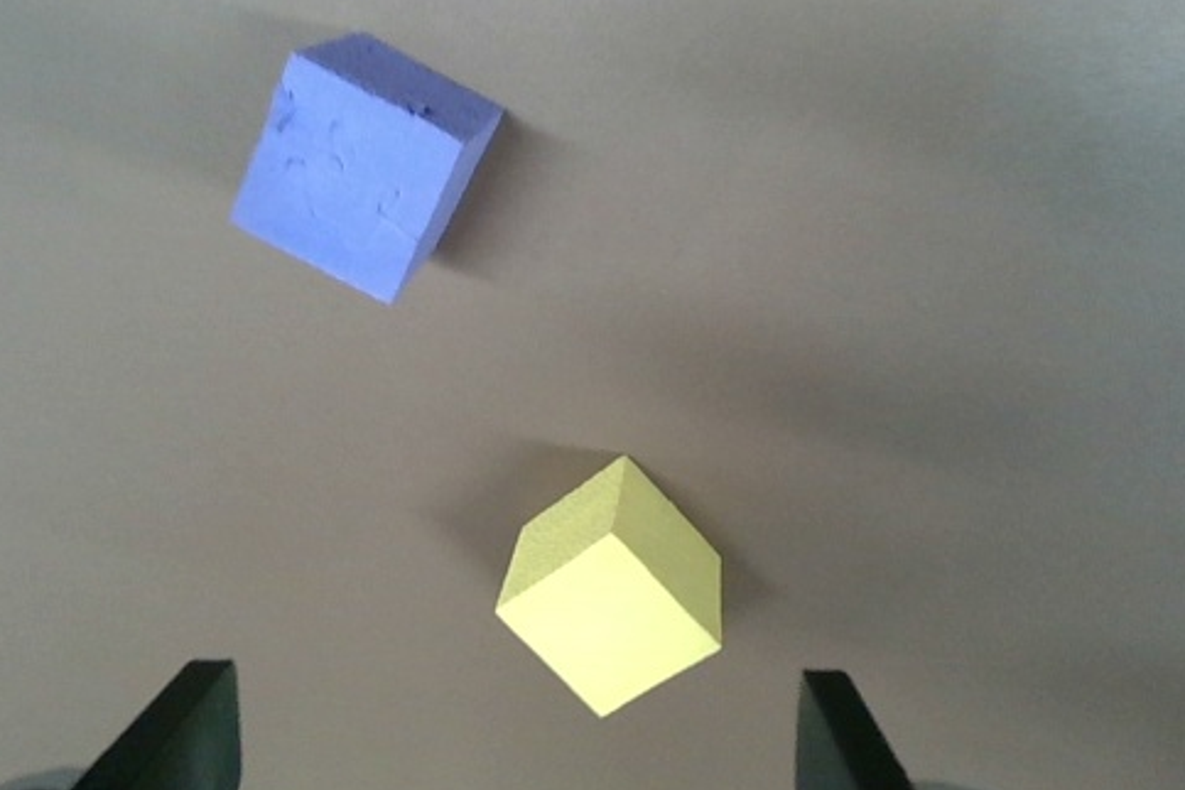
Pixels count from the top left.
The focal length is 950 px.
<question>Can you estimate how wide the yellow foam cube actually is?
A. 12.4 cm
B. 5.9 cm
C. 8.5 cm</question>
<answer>C. 8.5 cm</answer>
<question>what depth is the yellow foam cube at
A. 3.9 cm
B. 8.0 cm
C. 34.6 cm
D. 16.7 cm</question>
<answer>C. 34.6 cm</answer>
